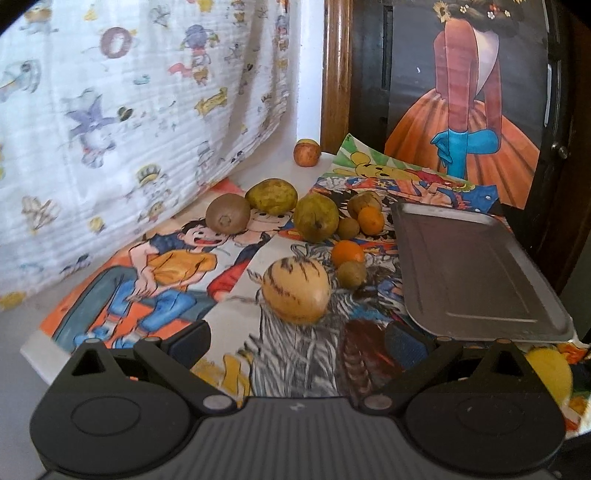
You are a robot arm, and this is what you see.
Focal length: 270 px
Query: If I nudge the yellow fruit at <317, 212> away from the kiwi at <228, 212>, which way does it travel in the photo, left or right?
a) right b) left
Result: a
Query: With equal real widths, which would appear wider in the image: the yellow fruit at <317, 212> or the apple?
a) the apple b) the yellow fruit
Result: b
Query: Does the kiwi fail to be nearer the lens than the apple?
a) yes b) no
Result: b
Query: Approaching the kiwi to sweep it over to the yellow fruit at <317, 212>: come at it from the right or left, in camera terms?
a) left b) right
Result: a
